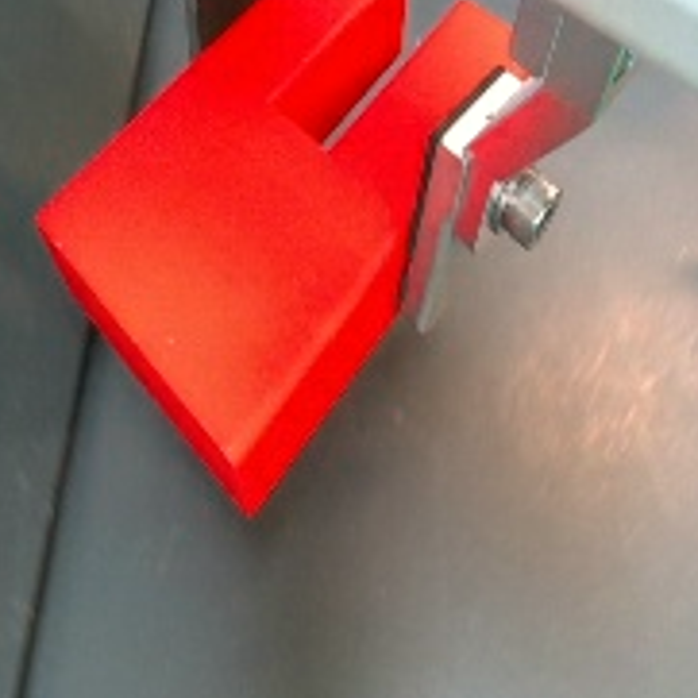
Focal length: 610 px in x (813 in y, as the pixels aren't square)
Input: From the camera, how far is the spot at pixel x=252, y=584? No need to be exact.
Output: Around 15 cm
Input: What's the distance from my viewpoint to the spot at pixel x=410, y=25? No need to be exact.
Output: Around 24 cm
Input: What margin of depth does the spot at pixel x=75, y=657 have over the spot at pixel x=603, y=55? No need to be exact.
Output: Around 4 cm
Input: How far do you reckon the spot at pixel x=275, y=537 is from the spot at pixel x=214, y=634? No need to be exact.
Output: Around 2 cm
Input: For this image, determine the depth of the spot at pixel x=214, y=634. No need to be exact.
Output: Around 14 cm
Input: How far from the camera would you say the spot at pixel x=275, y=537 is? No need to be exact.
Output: Around 15 cm
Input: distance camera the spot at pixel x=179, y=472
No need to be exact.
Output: Around 16 cm
